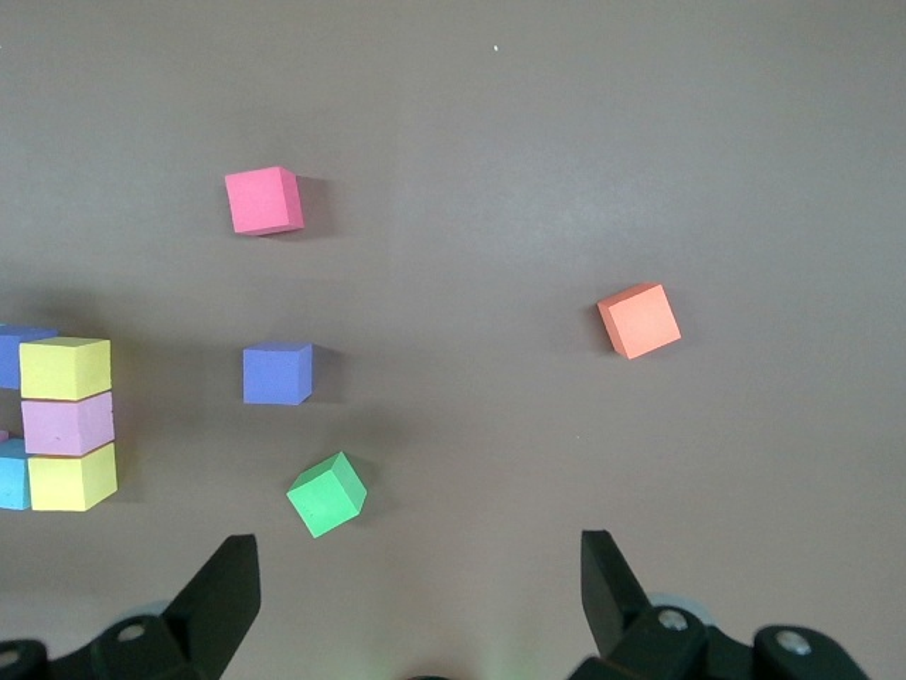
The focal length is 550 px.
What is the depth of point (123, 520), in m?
0.678
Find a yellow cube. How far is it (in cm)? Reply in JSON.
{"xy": [67, 369], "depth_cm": 59.1}
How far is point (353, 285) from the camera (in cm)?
63.4
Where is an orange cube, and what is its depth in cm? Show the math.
Pixel: (637, 315)
Opposite edges: (627, 289), (651, 351)
Span in pixels = √((651 - 627)² + (351 - 289)²) = 66 px
Real span ≈ 7.1 cm
Depth = focal length × real span / span in pixels = 550 × 7.1 / 66 = 59.2 cm
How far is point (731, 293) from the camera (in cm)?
63.0
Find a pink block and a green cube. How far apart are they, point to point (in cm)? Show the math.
Pink block: pixel (265, 204), depth ≈ 56.5 cm
Green cube: pixel (326, 495), depth ≈ 60.4 cm
Difference across the image ≈ 31.6 cm
Depth difference = 60.4 - 56.5 = 3.9 cm
Distance = √(difference across the image² + depth difference²) = √(31.6² + 3.9²) = 31.8 cm
